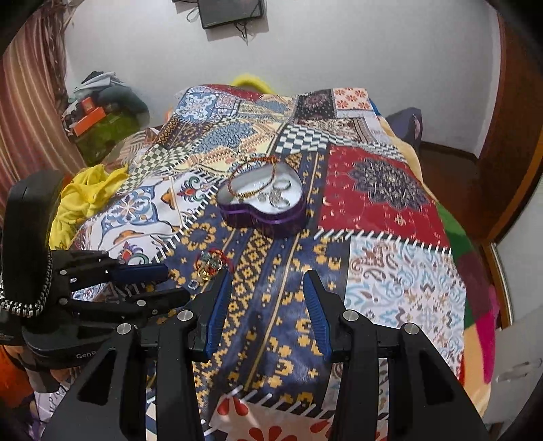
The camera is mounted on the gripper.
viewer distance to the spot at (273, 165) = 25.5 cm
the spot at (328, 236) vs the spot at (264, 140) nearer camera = the spot at (328, 236)
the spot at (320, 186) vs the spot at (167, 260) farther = the spot at (320, 186)
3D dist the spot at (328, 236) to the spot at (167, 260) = 16.9 cm
